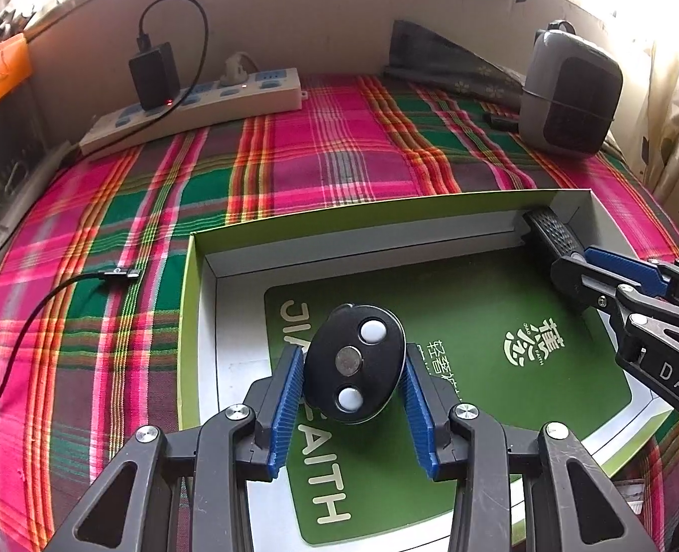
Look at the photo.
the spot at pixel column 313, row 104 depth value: 0.28 m
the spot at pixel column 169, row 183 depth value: 0.21 m
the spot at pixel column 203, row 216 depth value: 0.18 m
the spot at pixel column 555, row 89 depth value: 0.19 m
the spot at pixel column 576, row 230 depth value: 0.17 m
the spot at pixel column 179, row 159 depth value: 0.23 m
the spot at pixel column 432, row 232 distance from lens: 0.15 m
